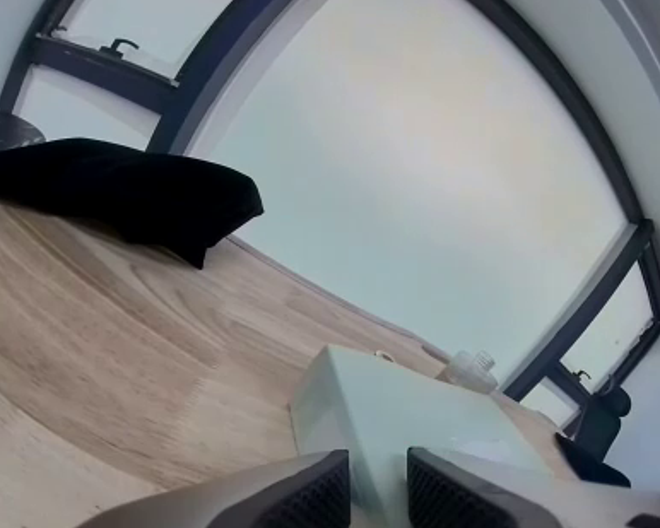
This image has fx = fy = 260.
Tell me which of pixel (298, 318) and pixel (607, 383) sits nearer to the lens.
Pixel (298, 318) is in front.
camera to pixel (500, 135) distance pls
Looks like 727 mm.
Could you estimate how far pixel (320, 327) is from the camera?
Approximately 304 mm.
Does pixel (532, 197) lie farther from the camera than pixel (229, 361)?
Yes.
please estimate depth for pixel (495, 129)
Around 724 mm.
